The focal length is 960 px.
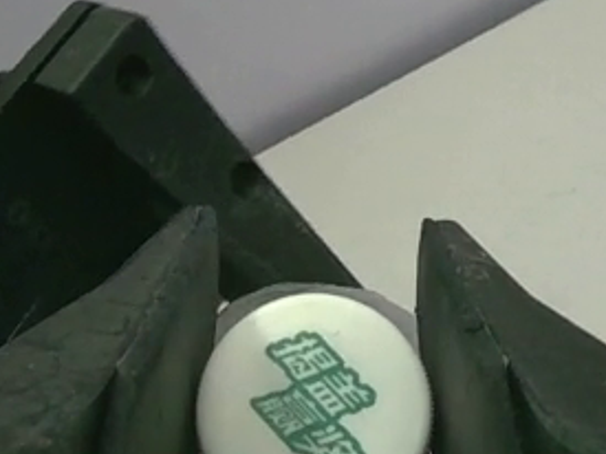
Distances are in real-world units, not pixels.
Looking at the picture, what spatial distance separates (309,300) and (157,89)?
0.07m

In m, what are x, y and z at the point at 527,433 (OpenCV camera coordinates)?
(0.017, 0.015, 0.073)

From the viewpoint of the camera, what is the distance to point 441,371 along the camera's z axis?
0.391ft

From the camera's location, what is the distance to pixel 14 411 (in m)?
0.08

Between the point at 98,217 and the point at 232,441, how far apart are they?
3.33 inches

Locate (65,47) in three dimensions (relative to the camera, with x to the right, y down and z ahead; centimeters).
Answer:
(-4.4, -3.4, 17.8)

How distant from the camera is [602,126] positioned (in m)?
0.78

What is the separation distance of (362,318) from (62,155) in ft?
0.27

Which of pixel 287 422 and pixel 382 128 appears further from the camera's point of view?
pixel 382 128

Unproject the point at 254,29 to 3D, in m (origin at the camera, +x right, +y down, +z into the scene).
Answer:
(-0.038, -0.157, 0.752)

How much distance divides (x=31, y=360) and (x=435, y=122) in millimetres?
752

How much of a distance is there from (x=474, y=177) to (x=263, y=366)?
671mm

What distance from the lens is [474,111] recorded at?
81.9 cm

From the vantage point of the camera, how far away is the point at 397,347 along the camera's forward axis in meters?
0.13

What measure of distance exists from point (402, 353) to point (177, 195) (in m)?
0.07

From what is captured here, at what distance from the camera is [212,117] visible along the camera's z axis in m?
0.19

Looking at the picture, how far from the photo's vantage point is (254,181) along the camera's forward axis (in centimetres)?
19.4

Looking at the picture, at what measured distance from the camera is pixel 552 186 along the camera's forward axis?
2.488 ft

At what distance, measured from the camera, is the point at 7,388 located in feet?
0.27
